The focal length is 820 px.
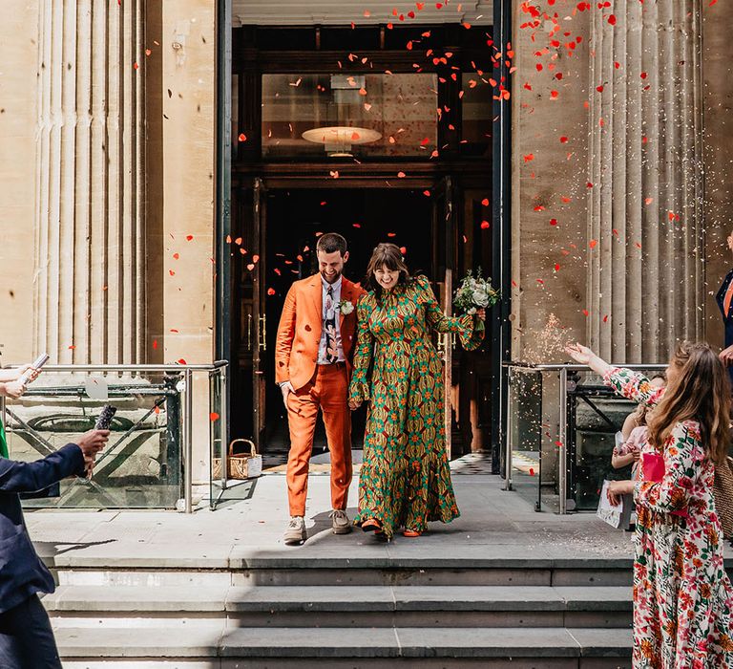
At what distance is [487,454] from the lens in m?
9.82

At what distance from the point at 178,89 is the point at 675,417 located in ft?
19.6

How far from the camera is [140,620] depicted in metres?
4.84

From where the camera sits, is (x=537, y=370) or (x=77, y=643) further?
(x=537, y=370)

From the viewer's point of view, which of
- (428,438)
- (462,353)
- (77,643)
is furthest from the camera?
(462,353)

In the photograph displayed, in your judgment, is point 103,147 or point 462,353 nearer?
point 103,147

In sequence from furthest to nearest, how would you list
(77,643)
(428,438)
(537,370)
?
(537,370) > (428,438) > (77,643)

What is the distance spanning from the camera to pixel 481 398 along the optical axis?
10.1m

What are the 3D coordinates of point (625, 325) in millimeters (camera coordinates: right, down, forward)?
(2264, -79, 7184)

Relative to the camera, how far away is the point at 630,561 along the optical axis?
5.13 m

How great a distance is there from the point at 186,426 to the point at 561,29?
5.07 metres

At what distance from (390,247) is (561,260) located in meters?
2.66

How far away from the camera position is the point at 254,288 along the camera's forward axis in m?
9.51

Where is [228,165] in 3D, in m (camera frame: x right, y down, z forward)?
(-1.34, -1.64, 7.98)

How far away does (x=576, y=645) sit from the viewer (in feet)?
15.0

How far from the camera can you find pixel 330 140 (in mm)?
10102

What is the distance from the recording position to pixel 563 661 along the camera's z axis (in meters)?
4.56

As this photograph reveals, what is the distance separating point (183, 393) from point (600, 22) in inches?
194

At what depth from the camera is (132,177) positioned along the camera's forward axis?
7.51 m

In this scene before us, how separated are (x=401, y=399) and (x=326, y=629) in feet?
5.39

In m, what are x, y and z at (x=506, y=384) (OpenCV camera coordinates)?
(1.34, 0.48, 7.90)

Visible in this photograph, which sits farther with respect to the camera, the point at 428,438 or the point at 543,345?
the point at 543,345

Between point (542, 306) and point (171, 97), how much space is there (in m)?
4.08
